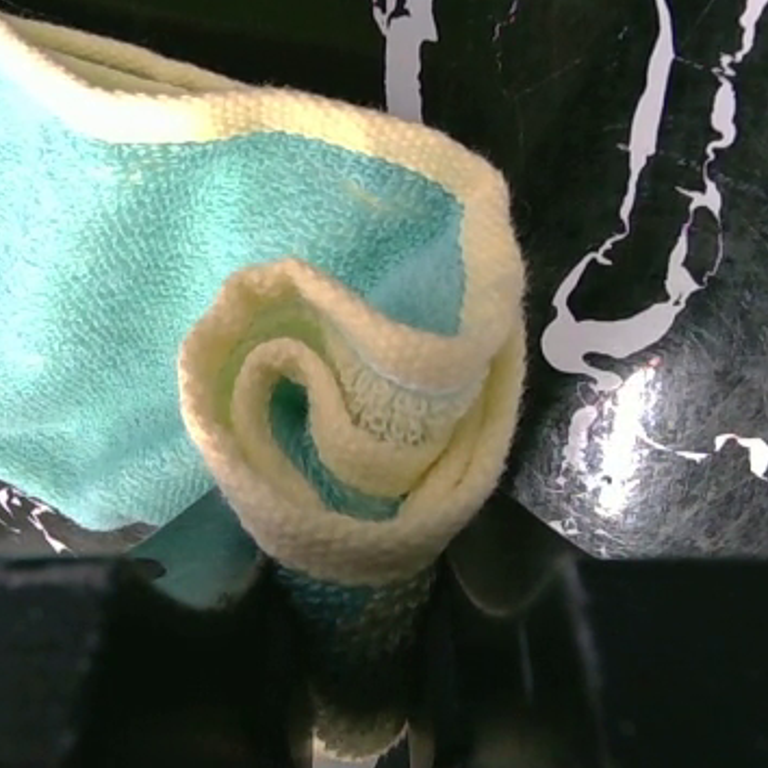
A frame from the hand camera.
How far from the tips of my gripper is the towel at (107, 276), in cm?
5 centimeters.
